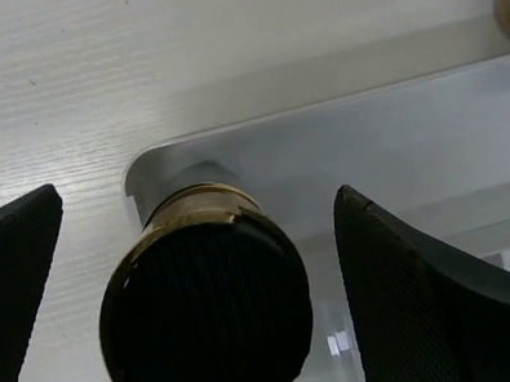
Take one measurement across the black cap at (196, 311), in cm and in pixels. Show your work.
True size: about 3.9 cm
Opposite edges: (101, 311), (311, 311)
Size in pixels = 311 - 101 = 210 px
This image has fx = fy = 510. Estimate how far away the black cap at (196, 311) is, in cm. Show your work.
Distance from the camera = focal length * true size / size in pixels = 510 * 3.9 / 210 = 9.5 cm
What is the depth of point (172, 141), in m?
0.262
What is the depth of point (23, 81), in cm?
26.2
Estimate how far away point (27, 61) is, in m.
0.262
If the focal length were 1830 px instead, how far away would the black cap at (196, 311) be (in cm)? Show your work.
Distance from the camera = focal length * true size / size in pixels = 1830 * 3.9 / 210 = 34.0 cm
